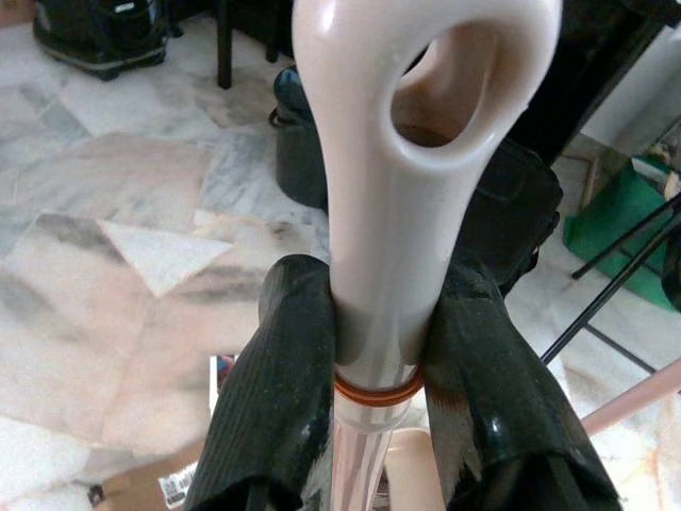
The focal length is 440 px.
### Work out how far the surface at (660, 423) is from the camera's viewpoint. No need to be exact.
roughly 101 cm

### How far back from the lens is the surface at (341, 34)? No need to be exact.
roughly 6 cm

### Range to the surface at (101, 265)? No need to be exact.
roughly 92 cm

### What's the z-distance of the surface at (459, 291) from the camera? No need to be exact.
roughly 8 cm

